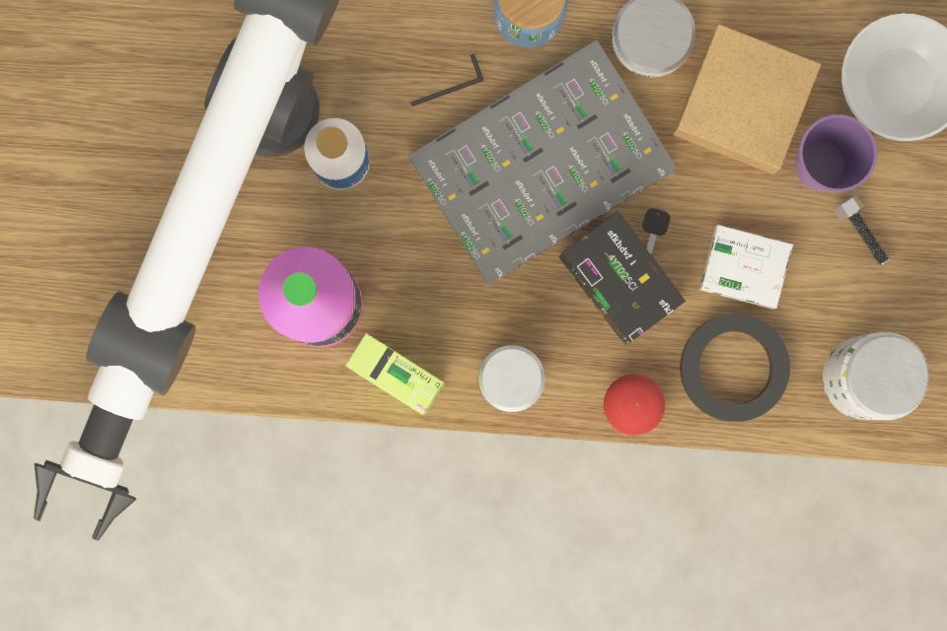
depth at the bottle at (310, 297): 206 cm
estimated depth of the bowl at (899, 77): 238 cm
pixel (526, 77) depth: 238 cm
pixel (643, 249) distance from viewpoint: 229 cm
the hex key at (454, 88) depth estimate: 238 cm
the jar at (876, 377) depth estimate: 223 cm
